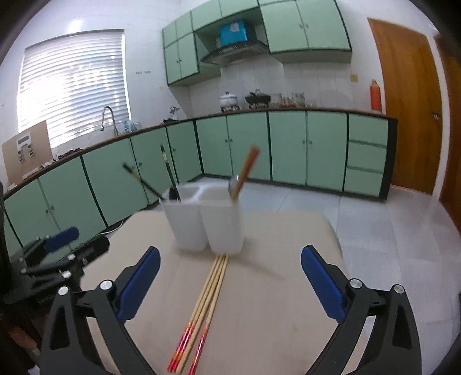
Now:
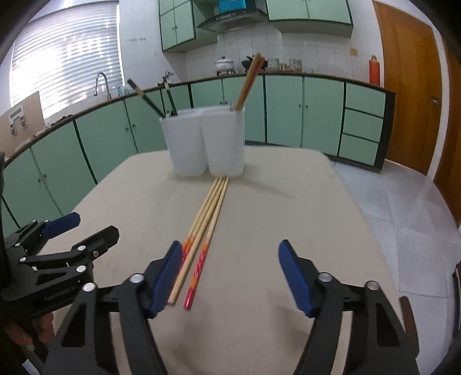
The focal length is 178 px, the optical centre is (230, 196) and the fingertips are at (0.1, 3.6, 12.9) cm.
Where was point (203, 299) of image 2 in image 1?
[204, 372]
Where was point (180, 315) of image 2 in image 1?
out of view
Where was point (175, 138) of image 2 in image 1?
[176, 220]
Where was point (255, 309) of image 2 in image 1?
out of view
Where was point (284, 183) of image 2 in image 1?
[280, 262]
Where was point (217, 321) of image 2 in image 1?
out of view
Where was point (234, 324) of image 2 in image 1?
out of view
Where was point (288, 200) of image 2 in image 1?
[282, 284]
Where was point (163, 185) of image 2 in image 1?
[167, 259]
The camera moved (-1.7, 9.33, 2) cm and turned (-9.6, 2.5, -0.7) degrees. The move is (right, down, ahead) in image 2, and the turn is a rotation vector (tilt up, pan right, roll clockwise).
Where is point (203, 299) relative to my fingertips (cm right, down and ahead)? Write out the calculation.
Same point in image 1: (204, 372)
Lens distortion: too large to triangulate
Depth: about 14.9 cm
Right of the camera: about -2.6 cm
Down from the camera: about 9.9 cm
Offset = (right, down, depth) - fingertips = (-2.6, 9.9, 14.9) - (0.1, 3.6, 12.9) = (-2.7, 6.3, 2.0) cm
Between the fingers? no
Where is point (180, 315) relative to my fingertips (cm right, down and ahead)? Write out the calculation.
Same point in image 1: out of view, so can't triangulate
Depth: about 13.4 cm
Right of the camera: about -4.7 cm
Down from the camera: about 11.1 cm
Offset = (right, down, depth) - fingertips = (-4.7, 11.1, 13.4) - (0.1, 3.6, 12.9) = (-4.8, 7.5, 0.5) cm
Between the fingers? no
